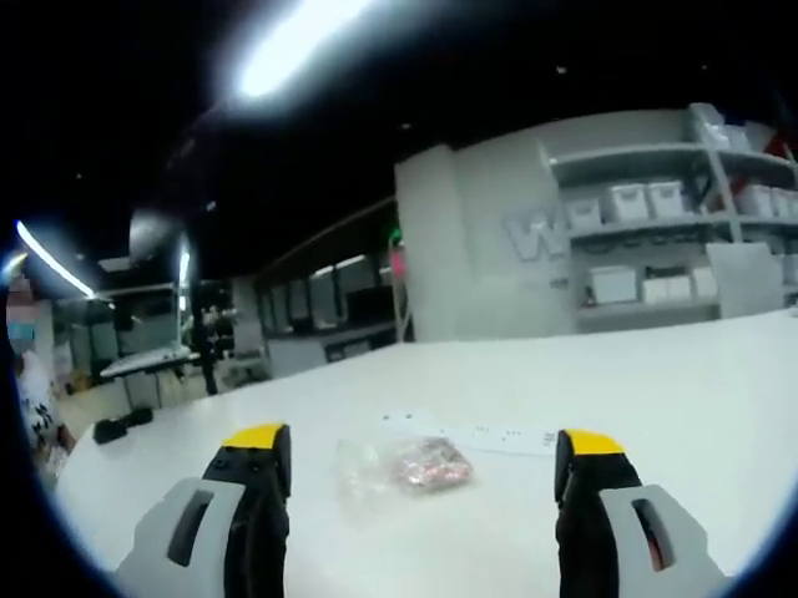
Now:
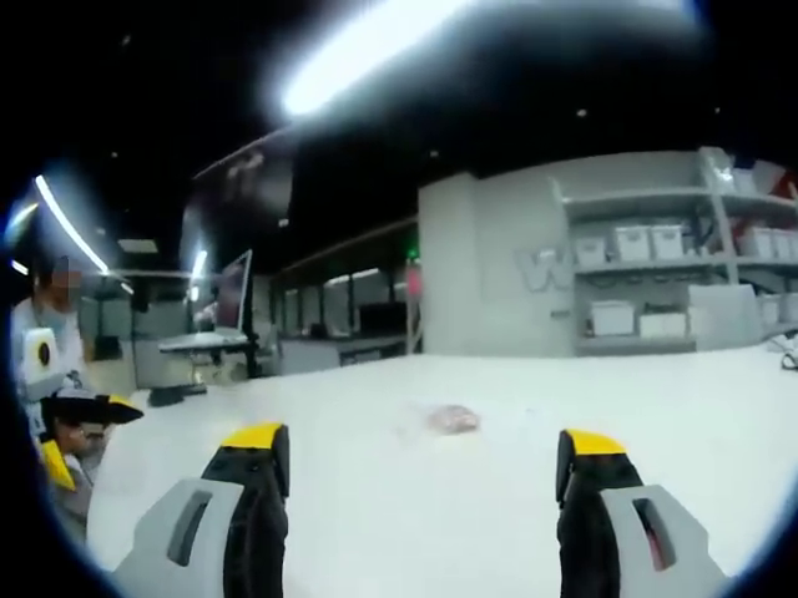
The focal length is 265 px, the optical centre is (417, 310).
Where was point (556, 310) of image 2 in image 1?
[552, 280]
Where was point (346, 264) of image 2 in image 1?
[328, 255]
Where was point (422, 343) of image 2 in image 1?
[412, 327]
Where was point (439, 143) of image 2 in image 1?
[411, 115]
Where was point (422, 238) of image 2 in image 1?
[403, 218]
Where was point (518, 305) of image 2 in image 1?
[510, 278]
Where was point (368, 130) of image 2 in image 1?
[334, 109]
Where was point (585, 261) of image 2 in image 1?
[579, 224]
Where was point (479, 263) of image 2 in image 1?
[465, 237]
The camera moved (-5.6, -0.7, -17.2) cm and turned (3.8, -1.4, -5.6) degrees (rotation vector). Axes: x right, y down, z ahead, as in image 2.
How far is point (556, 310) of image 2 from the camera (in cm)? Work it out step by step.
Match in image 1: (552, 280)
Lens distortion: too large to triangulate
Depth by eye ≈ 229.4 cm
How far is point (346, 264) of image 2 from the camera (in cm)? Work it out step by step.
Match in image 1: (328, 255)
Lens distortion: small
With the camera's turn undone = (328, 255) rotated by (-3.8, 1.4, 5.6) degrees = (341, 266)
Shift in x = 341 - 346 = -5 px, too small to triangulate
Depth by eye ≈ 432.8 cm
